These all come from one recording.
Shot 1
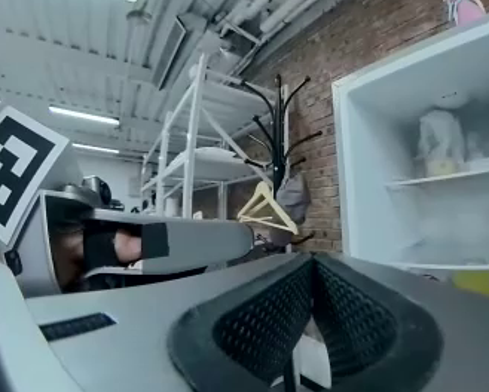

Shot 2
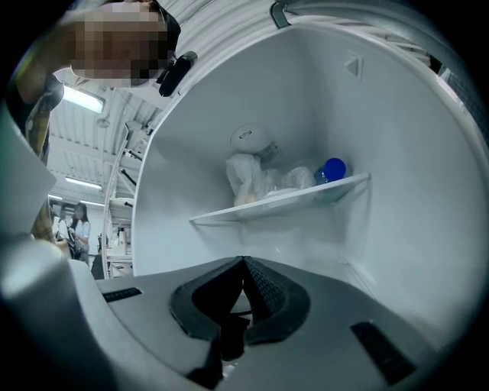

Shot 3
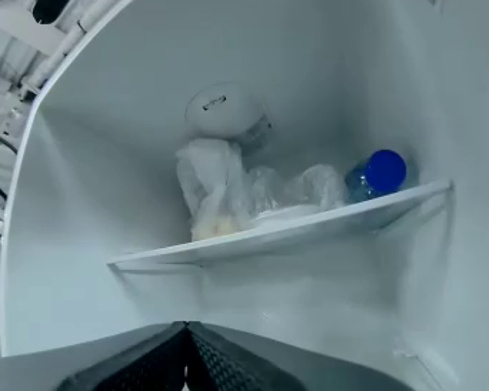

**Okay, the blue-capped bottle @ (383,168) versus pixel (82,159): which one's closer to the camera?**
the blue-capped bottle @ (383,168)

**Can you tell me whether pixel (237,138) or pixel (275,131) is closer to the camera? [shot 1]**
pixel (275,131)

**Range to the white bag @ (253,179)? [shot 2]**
about 34 centimetres

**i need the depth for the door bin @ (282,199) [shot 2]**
about 18 centimetres

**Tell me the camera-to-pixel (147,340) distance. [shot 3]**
about 8 centimetres

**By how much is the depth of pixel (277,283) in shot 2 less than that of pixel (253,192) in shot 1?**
211 centimetres

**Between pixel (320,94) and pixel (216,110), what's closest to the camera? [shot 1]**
pixel (320,94)

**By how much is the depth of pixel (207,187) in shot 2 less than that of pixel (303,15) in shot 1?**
96 centimetres

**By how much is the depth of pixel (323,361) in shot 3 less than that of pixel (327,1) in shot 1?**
110 centimetres

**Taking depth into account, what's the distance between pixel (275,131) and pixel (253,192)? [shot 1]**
about 128 centimetres

